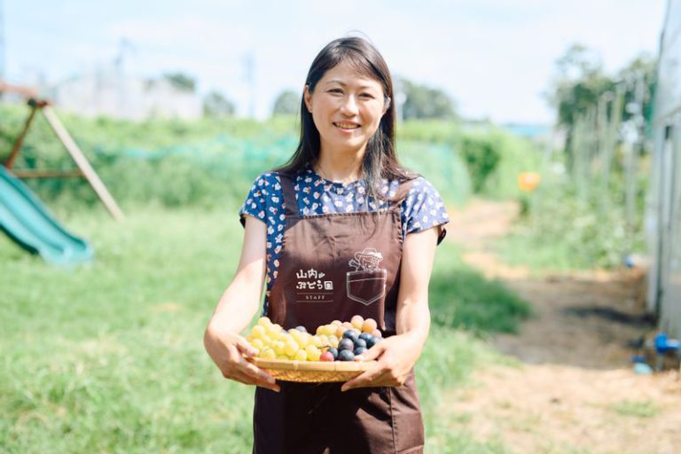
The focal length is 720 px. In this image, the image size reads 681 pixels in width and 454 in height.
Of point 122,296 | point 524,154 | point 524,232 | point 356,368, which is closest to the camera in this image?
point 356,368

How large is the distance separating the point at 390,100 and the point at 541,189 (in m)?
11.4

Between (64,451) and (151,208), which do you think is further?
(151,208)

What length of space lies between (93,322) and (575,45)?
66.6ft

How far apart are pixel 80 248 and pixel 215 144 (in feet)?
19.4

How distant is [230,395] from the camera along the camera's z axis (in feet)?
12.5

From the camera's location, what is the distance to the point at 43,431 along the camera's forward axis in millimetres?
3271

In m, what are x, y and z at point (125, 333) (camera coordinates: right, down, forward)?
(-1.44, 0.72, 4.80)

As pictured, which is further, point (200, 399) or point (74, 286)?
point (74, 286)

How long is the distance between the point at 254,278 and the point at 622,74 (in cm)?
1712

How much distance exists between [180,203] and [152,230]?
3.28 meters

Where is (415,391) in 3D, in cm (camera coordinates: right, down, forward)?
(19, 42, 182)

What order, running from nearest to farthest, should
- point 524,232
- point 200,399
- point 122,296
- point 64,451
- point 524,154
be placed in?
1. point 64,451
2. point 200,399
3. point 122,296
4. point 524,232
5. point 524,154

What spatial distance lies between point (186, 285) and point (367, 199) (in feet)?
16.4

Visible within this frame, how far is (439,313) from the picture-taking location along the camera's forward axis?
575 centimetres

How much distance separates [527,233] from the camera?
11.4 m

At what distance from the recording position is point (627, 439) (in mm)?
3637

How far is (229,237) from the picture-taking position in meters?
9.26

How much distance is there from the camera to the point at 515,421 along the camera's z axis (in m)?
3.86

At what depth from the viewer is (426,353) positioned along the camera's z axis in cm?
448

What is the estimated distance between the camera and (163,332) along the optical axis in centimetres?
485

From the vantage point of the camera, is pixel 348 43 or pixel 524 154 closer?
pixel 348 43

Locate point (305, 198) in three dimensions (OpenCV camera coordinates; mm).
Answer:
(-87, -72, 1786)
